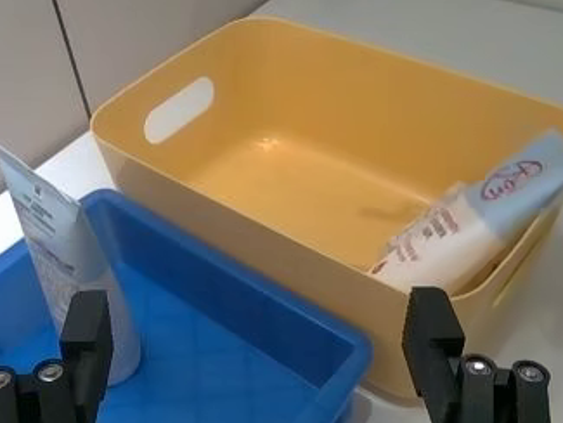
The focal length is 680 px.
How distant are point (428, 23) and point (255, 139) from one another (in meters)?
0.314

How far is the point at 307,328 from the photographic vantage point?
399 mm

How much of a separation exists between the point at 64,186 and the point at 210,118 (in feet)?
0.505

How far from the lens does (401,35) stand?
0.784 m

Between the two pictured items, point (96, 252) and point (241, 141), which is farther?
point (241, 141)

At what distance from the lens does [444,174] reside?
1.714ft

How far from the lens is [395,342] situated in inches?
14.73

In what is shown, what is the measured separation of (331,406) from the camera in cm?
35.3

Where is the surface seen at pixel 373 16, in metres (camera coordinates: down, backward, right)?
(-0.229, -0.821, 0.107)

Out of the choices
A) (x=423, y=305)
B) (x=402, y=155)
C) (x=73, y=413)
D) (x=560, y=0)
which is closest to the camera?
(x=73, y=413)

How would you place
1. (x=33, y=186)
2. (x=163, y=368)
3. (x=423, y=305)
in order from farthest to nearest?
1. (x=163, y=368)
2. (x=33, y=186)
3. (x=423, y=305)

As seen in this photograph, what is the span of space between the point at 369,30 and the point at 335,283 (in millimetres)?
498

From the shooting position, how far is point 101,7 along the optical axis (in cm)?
61.1

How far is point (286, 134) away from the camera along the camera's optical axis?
0.605 m

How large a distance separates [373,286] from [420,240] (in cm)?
7.6

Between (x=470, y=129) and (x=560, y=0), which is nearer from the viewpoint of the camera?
(x=470, y=129)

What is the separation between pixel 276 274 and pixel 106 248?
0.513 ft

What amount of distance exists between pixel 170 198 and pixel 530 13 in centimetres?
57.6

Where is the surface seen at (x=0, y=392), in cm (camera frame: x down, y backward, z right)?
(4.0, -14.5, -6.2)

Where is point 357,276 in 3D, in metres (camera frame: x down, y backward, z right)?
(0.033, -0.348, 0.038)

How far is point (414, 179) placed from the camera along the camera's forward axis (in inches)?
21.54

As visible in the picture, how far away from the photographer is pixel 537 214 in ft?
1.270

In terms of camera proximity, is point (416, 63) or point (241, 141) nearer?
point (416, 63)
